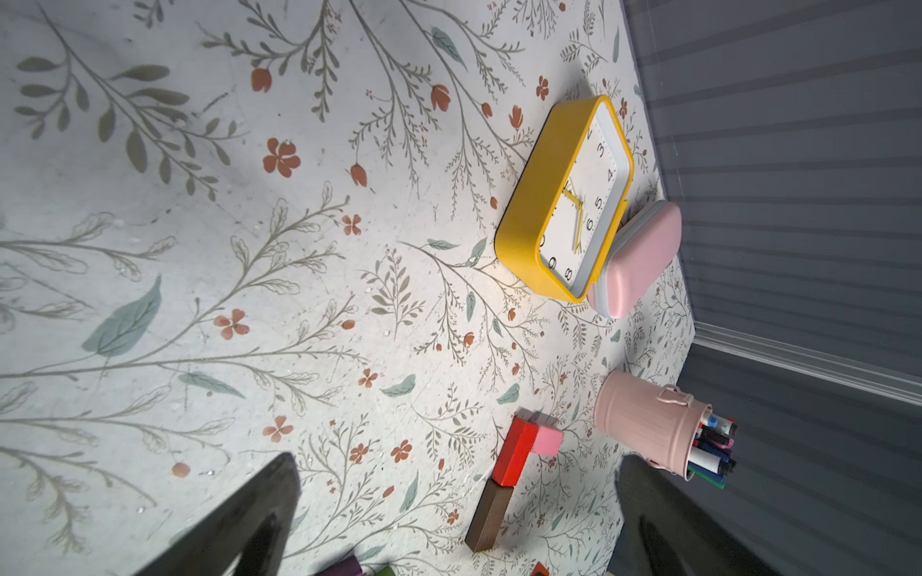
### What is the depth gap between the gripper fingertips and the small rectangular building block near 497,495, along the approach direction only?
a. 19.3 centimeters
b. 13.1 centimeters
b. 13.1 centimeters

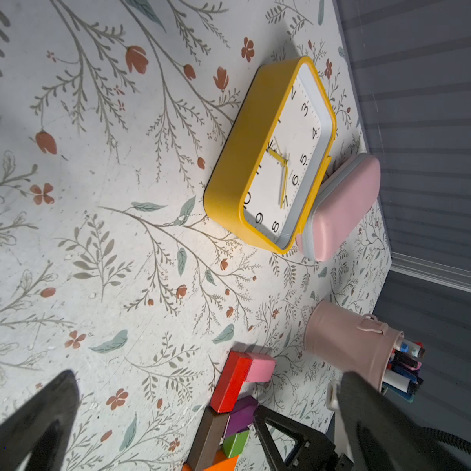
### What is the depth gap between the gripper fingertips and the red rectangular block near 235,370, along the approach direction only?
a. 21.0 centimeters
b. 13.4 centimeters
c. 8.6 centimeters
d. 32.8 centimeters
b. 13.4 centimeters

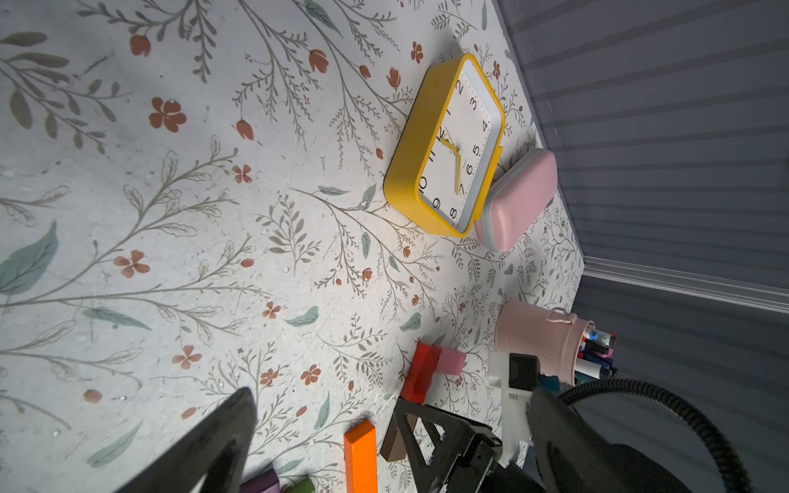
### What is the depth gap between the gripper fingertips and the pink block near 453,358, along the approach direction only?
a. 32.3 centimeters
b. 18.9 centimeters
b. 18.9 centimeters

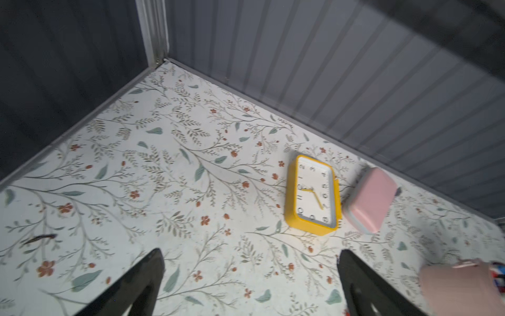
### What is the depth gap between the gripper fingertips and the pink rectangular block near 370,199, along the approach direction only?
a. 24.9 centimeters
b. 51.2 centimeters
a. 24.9 centimeters

